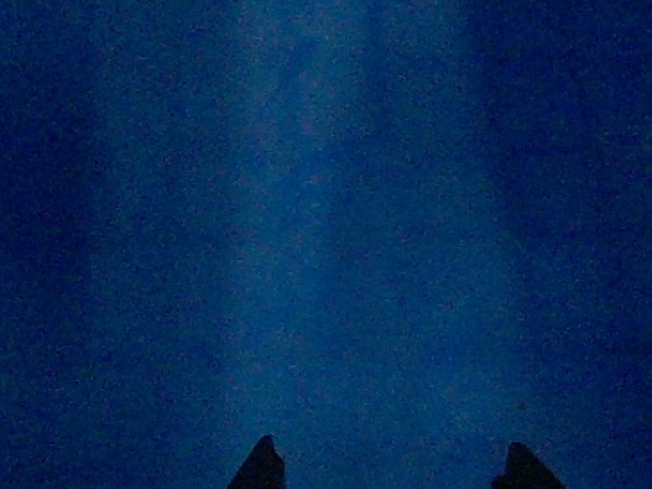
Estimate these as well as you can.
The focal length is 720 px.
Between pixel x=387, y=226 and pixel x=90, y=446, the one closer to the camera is pixel x=90, y=446.
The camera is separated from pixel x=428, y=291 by 21.7 cm.
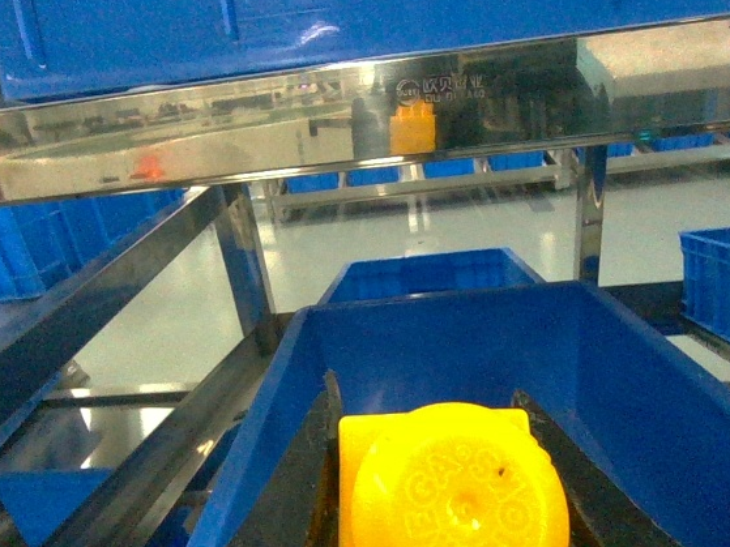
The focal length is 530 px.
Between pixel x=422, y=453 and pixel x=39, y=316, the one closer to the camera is pixel x=422, y=453.
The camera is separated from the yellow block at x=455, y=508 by 6.3 cm.
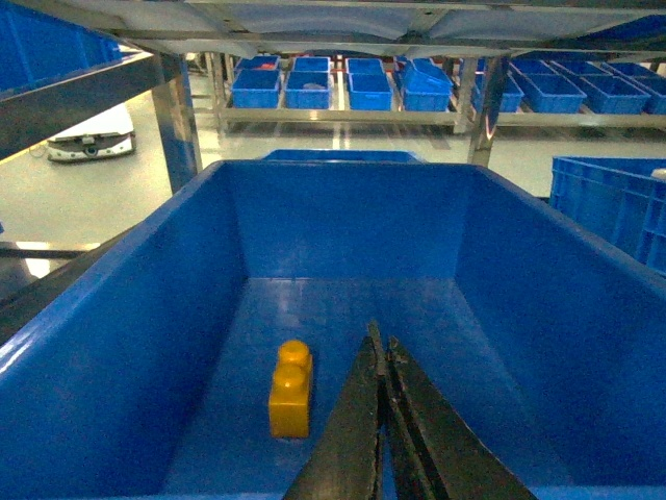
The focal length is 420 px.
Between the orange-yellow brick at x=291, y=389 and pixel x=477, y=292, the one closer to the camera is the orange-yellow brick at x=291, y=389.
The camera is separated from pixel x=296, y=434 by 34.7 cm.
